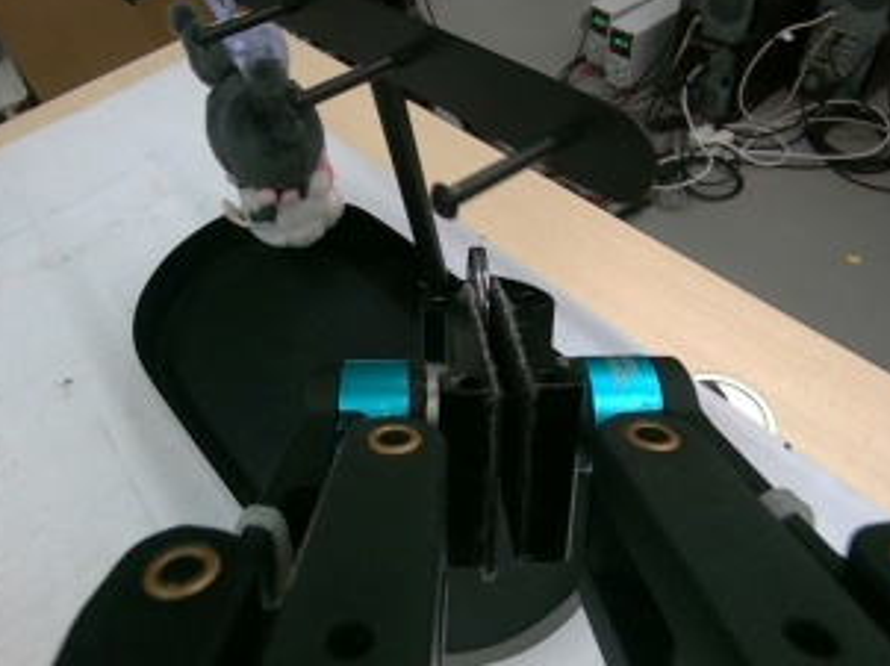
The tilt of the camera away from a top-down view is 38 degrees.
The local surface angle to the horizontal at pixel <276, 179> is 72 degrees.
